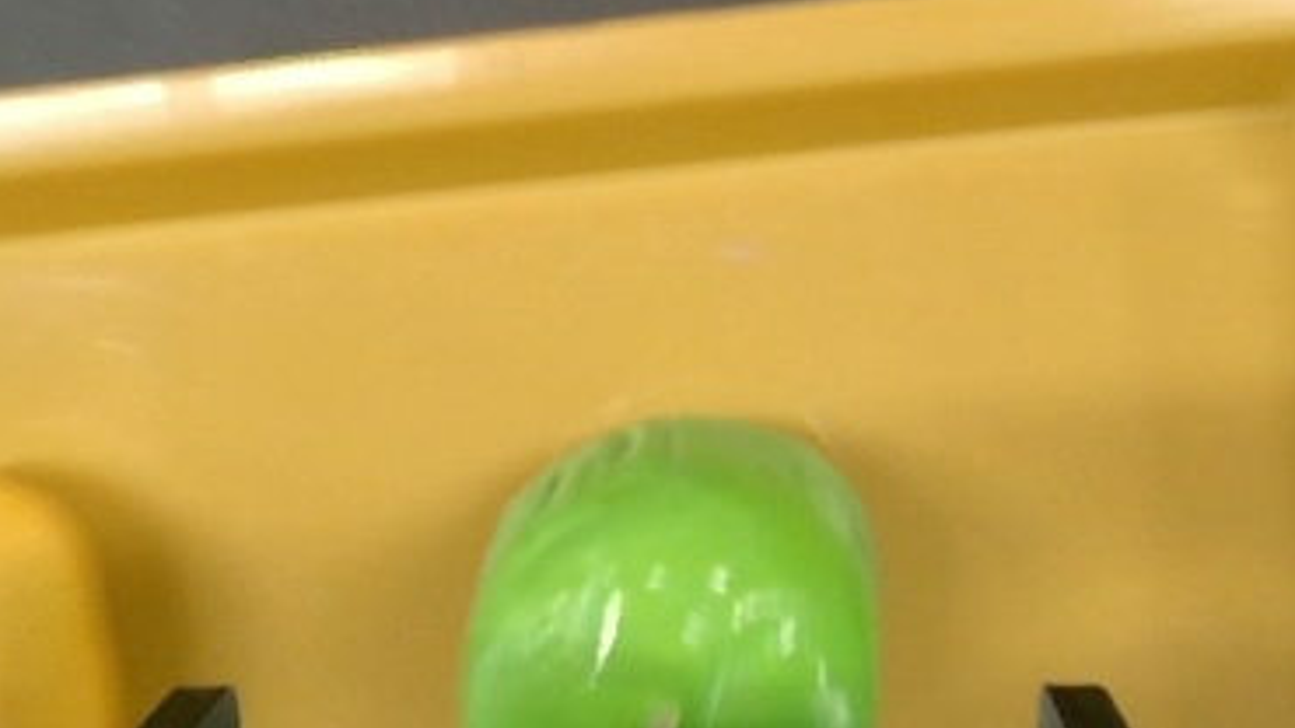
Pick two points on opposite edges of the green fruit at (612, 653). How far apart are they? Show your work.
True size ≈ 5.2 cm
Endpoints: (471, 643), (876, 674)
Size in the image = √((876 - 471)² + (674 - 643)²) = 406 px
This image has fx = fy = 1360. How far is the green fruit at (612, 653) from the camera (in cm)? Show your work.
Distance from the camera = focal length · true size / size in the image = 1360 · 5.2 / 406 = 17.4 cm
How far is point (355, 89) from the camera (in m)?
0.23
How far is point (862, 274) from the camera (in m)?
0.25
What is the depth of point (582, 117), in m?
0.23
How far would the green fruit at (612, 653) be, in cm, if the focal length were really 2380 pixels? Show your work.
Distance from the camera = focal length · true size / size in the image = 2380 · 5.2 / 406 = 30.5 cm
